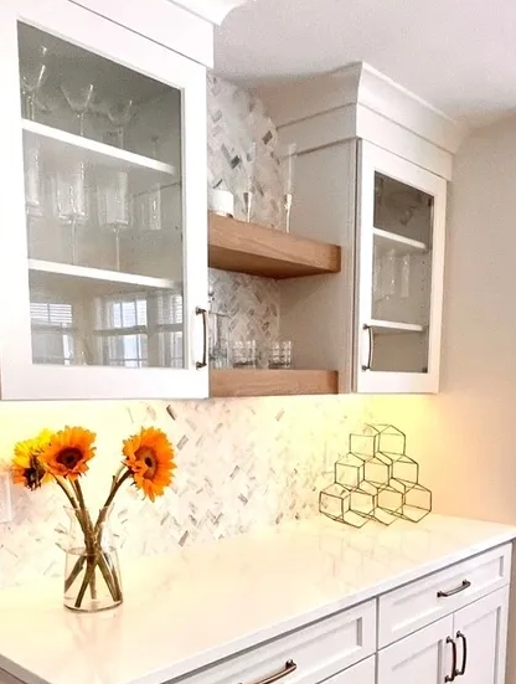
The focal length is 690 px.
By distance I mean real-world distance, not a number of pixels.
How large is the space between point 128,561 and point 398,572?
0.74 m

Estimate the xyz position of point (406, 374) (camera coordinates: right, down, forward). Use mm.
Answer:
(522, 133, 2429)

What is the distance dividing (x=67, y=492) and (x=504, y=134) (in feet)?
6.42

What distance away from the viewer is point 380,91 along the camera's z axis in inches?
90.1

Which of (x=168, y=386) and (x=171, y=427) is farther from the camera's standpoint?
(x=171, y=427)

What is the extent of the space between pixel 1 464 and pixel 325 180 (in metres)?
1.33

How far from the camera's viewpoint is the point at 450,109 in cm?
250

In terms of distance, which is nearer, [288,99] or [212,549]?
[212,549]

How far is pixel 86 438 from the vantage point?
1.45m

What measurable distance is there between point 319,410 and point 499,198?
3.16 ft

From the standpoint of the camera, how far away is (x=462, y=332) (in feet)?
8.46

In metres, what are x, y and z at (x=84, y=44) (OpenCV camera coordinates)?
(-0.35, -0.57, 1.58)

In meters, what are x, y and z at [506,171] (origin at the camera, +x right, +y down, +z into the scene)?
(0.86, -0.55, 2.54)

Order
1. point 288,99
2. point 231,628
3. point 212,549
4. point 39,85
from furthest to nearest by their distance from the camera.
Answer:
point 288,99 → point 212,549 → point 39,85 → point 231,628

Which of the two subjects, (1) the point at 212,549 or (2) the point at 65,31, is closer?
(2) the point at 65,31

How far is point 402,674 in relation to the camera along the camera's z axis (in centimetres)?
170

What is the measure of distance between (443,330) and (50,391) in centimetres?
167

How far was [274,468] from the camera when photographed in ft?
7.53

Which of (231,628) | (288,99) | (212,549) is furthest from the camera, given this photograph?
(288,99)

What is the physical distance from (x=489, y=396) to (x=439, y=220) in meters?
0.66

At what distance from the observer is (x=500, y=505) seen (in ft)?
7.85

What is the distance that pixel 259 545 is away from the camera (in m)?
2.00

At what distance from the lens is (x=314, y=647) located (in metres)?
1.44
